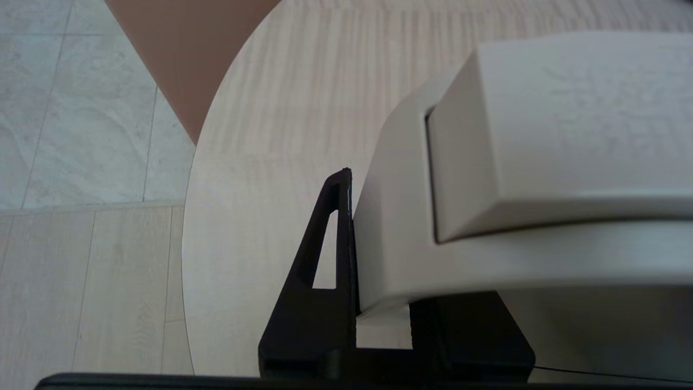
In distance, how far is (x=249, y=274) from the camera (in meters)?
0.205

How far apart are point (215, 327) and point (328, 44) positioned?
0.212 metres

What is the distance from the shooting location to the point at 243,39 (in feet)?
1.588

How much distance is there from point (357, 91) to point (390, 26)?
7.1 centimetres

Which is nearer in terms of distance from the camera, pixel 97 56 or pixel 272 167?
pixel 272 167

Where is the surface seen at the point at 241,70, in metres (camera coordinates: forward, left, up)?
(0.254, 0.077, 0.094)

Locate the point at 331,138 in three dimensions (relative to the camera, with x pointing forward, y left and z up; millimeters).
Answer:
(241, 12, 42)

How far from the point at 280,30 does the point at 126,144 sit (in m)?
0.980

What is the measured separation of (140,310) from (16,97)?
0.772 meters

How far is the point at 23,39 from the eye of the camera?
1.130 metres

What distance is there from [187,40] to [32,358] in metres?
0.875

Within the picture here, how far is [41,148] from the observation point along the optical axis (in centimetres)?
101.1

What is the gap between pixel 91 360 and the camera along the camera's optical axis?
849mm

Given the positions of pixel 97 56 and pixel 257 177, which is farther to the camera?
pixel 97 56

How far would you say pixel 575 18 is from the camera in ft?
1.046

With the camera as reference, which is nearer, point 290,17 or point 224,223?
point 224,223

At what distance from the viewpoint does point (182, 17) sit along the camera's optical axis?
451 mm

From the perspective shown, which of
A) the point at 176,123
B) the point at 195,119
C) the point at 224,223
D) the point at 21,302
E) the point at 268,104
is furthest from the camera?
the point at 176,123

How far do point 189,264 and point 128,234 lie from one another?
0.909 m

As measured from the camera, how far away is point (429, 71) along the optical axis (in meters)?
0.271

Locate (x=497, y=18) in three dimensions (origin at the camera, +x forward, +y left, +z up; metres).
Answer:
(0.300, -0.127, 0.155)

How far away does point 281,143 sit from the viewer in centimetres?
23.5

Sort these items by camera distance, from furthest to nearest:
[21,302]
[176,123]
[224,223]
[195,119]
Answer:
[176,123]
[21,302]
[195,119]
[224,223]
